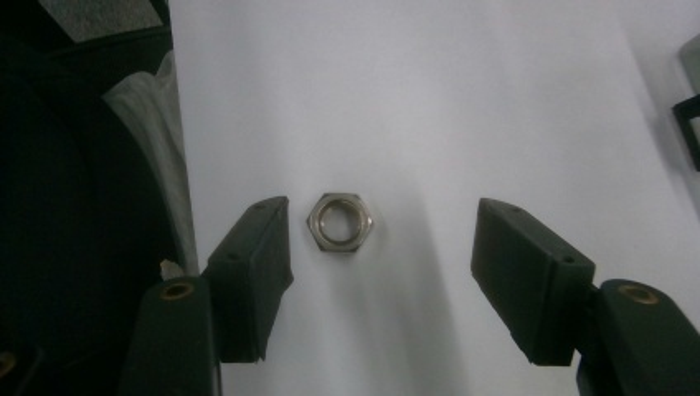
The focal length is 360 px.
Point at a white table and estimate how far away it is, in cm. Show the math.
Pixel: (430, 98)
Edge pixels: (192, 198), (689, 198)
Apparent span = 689 - 192 = 497 px
True span ≈ 18.8 cm
Depth = focal length · true span / apparent span = 360 · 18.8 / 497 = 13.6 cm
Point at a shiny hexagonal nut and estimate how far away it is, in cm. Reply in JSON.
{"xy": [339, 221], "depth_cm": 13.2}
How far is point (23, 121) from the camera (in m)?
0.154
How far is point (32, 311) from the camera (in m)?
0.137
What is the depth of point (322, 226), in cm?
13.1
